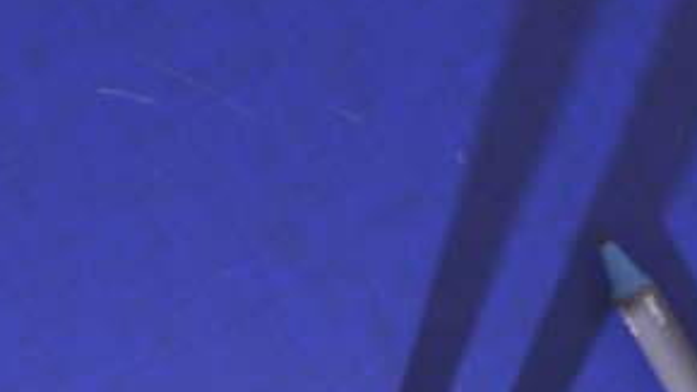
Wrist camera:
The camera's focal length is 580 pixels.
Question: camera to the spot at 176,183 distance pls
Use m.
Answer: It's about 0.161 m away.

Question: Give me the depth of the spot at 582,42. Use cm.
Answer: Around 14.7 cm.

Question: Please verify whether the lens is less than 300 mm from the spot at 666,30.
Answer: yes

